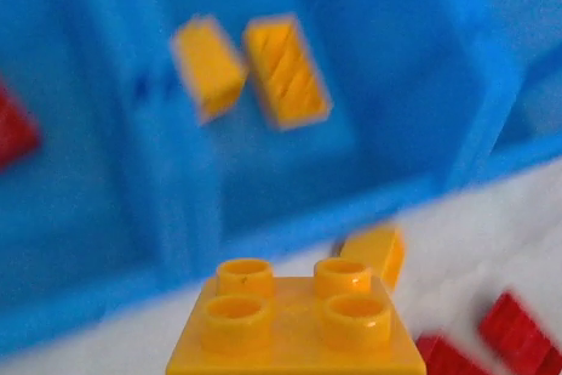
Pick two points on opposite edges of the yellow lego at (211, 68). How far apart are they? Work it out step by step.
Physical size ≈ 5.0 cm
Opposite edges: (189, 22), (230, 107)
Size in the image = √((230 - 189)² + (107 - 22)²) = 94 px
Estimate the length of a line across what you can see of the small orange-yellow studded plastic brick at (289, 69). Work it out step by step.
Physical size ≈ 3.6 cm
Opposite edges: (257, 81), (313, 61)
Size in the image = √((313 - 257)² + (81 - 61)²) = 59 px
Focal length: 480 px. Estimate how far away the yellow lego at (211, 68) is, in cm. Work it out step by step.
Depth = focal length × physical size / size in the image = 480 × 5.0 / 94 = 25.5 cm
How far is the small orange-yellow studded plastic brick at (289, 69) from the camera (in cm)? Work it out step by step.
Depth = focal length × physical size / size in the image = 480 × 3.6 / 59 = 29.3 cm
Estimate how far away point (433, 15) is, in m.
0.227
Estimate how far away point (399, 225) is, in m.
0.313
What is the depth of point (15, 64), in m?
0.251
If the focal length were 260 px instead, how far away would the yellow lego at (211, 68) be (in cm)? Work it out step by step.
Depth = focal length × physical size / size in the image = 260 × 5.0 / 94 = 13.8 cm
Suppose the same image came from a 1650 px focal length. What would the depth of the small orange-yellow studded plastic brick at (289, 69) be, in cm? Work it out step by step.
Depth = focal length × physical size / size in the image = 1650 × 3.6 / 59 = 100.7 cm
